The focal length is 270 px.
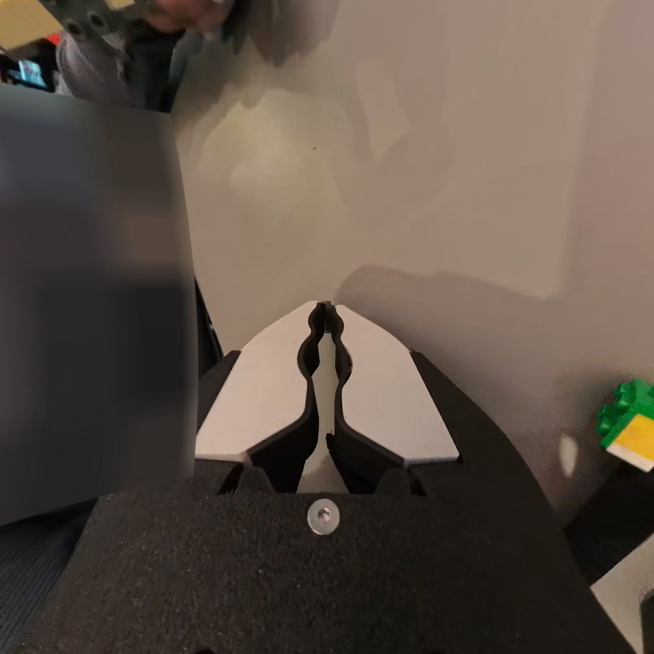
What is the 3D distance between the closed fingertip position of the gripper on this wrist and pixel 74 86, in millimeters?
308

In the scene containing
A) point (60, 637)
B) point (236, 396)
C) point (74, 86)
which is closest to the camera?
point (60, 637)

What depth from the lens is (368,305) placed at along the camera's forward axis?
0.468ft

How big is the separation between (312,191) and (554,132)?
0.108 meters

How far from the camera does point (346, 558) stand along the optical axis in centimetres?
4.5

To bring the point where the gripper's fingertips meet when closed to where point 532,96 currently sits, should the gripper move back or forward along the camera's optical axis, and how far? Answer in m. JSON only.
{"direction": "back", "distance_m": 0.058}

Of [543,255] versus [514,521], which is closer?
[514,521]

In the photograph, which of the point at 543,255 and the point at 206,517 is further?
the point at 543,255

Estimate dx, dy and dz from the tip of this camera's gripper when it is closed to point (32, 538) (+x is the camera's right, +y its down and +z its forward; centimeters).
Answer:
(-22.6, 17.2, 6.7)

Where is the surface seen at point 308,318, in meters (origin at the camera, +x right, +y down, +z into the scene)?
(-0.008, -0.003, 0.112)

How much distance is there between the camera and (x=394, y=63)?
4.48 inches

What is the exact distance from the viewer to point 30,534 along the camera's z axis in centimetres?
21.1

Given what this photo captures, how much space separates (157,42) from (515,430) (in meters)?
0.318

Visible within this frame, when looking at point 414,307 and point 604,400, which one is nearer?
point 604,400

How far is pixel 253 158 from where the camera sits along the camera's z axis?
19.1 centimetres

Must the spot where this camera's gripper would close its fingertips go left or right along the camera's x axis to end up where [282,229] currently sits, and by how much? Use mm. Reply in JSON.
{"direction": "left", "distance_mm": 30}

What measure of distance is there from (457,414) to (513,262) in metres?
0.060

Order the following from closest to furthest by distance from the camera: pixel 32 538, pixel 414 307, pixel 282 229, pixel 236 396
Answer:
pixel 236 396
pixel 414 307
pixel 282 229
pixel 32 538

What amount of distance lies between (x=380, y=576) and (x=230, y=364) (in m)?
0.066

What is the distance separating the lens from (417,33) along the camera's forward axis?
106mm

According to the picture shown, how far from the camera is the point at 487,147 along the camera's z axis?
0.096 meters

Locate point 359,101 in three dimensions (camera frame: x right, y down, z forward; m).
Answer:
(0.015, -0.105, 0.128)

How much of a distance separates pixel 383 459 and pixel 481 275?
0.256ft

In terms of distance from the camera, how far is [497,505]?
2.15 inches

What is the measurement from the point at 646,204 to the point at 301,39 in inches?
6.72

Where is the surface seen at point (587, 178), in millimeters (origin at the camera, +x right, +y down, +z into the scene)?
(76, -43, 80)

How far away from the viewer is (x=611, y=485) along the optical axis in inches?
3.09
